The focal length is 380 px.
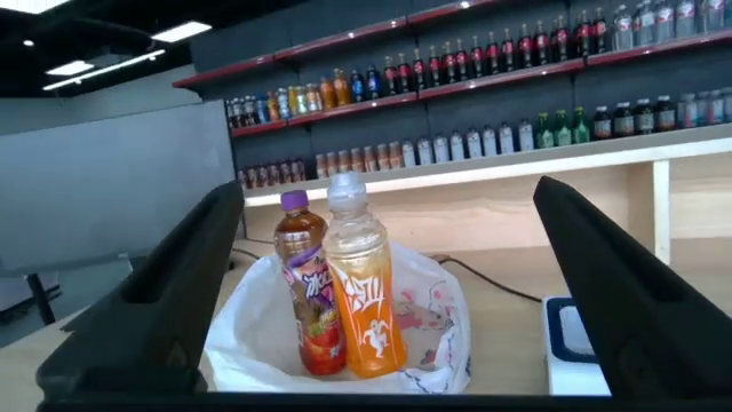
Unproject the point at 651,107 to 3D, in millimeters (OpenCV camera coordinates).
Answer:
(1282, -454, 1637)

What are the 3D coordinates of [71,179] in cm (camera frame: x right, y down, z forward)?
(-60.4, -6.4, 78.2)

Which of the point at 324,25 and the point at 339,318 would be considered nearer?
the point at 339,318

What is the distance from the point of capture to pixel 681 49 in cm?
162.1

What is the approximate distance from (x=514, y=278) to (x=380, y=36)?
1.742m

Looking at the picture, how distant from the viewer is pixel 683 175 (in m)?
0.564

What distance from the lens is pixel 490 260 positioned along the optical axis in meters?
0.657

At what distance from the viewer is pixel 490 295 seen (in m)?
0.543

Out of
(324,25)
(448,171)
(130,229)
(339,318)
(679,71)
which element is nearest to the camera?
(339,318)

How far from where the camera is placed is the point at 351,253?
352mm

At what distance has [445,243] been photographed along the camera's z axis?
2.407 feet

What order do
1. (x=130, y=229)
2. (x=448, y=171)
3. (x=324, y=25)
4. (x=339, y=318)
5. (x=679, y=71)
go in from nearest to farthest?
(x=339, y=318) → (x=448, y=171) → (x=130, y=229) → (x=679, y=71) → (x=324, y=25)

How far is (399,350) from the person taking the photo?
0.397 metres

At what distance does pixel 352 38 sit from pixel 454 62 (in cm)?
55.1

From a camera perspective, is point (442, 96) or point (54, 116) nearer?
point (442, 96)

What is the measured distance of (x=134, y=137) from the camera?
2.466 feet

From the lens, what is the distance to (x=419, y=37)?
6.549 feet

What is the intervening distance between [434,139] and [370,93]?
44.5 centimetres

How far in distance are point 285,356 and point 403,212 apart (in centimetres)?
38.5

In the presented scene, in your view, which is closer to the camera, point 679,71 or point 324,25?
point 679,71

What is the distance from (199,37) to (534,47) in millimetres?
2137

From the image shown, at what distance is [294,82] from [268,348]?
2.103m

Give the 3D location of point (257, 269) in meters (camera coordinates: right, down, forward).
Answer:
(-0.123, 0.072, 0.448)
